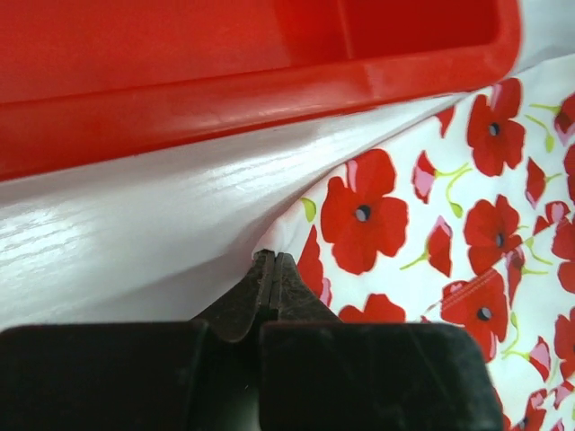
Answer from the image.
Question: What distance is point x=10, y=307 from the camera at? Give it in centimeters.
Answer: 12.5 centimeters

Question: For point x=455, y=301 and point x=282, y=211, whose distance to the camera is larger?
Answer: Point x=455, y=301

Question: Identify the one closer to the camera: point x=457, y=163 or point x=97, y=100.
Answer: Point x=97, y=100

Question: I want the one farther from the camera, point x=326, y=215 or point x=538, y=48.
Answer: Point x=538, y=48

